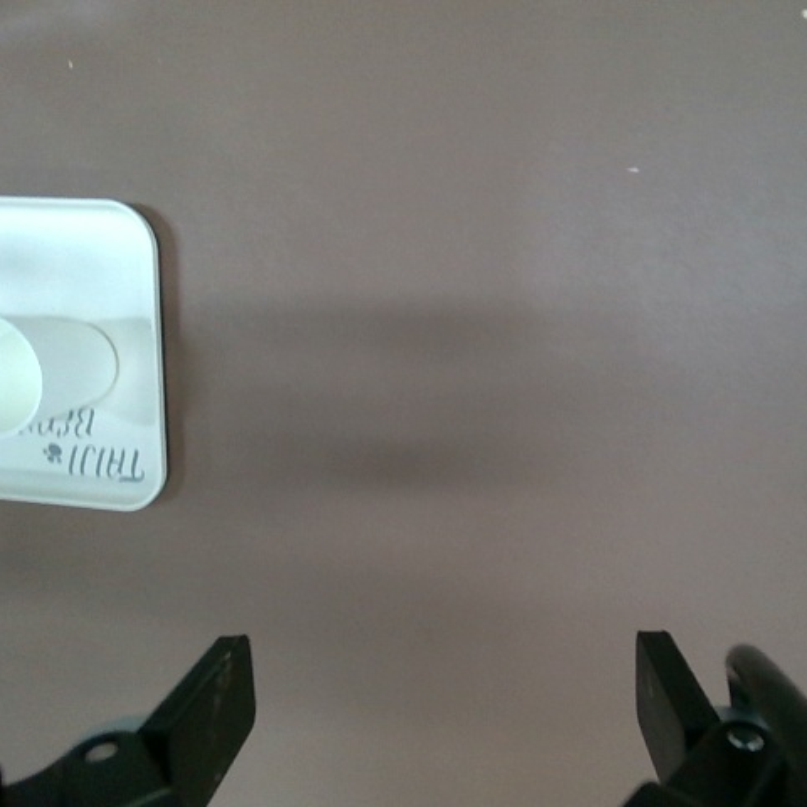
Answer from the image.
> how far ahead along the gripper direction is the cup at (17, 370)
27.2 centimeters
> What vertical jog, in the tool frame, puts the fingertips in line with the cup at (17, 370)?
up 5.2 centimeters
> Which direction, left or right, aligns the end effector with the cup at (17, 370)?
left
